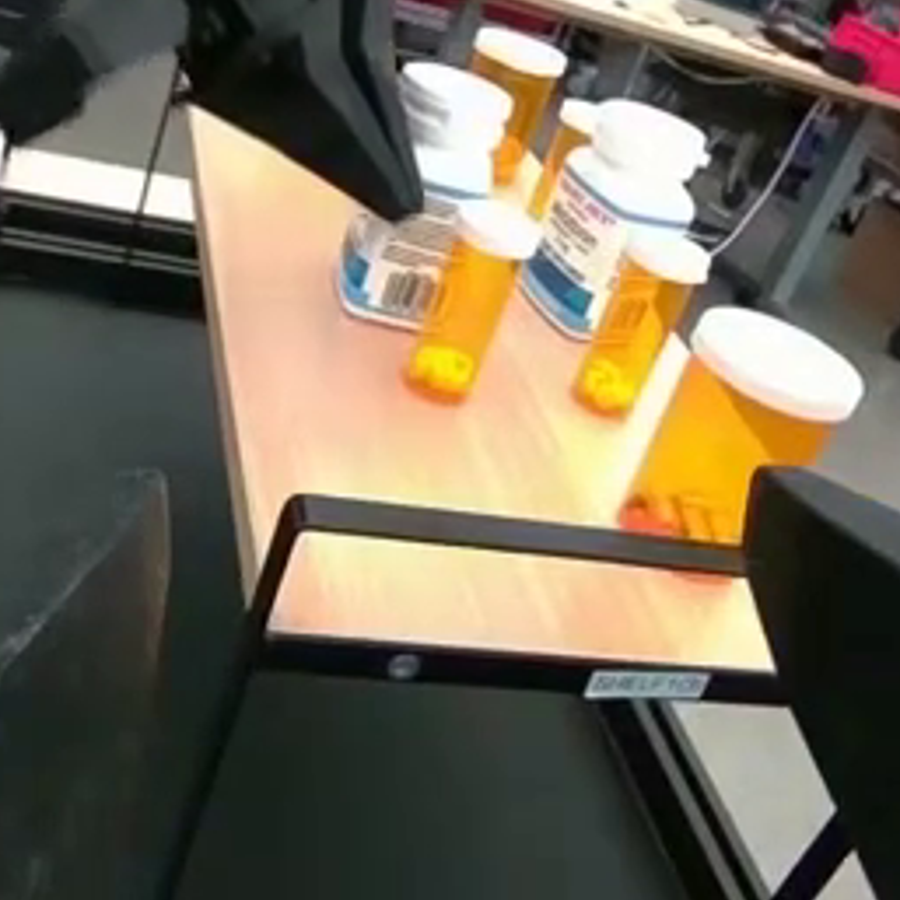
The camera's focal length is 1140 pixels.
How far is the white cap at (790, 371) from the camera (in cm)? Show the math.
Actual size ≈ 4.4 cm
Edges: (699, 326), (856, 404)
Size in pixels = √((856 − 699)² + (404 − 326)²) = 175 px
Distance = focal length × actual size / size in pixels = 1140 × 4.4 / 175 = 28.7 cm
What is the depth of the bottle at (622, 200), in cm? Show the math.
Actual size ≈ 8.7 cm
Edges: (560, 327), (666, 114)
Size in pixels = √((666 − 560)² + (327 − 114)²) = 238 px
Distance = focal length × actual size / size in pixels = 1140 × 8.7 / 238 = 41.7 cm
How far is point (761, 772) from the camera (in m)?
0.468
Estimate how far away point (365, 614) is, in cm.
26.5
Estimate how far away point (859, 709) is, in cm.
8.6
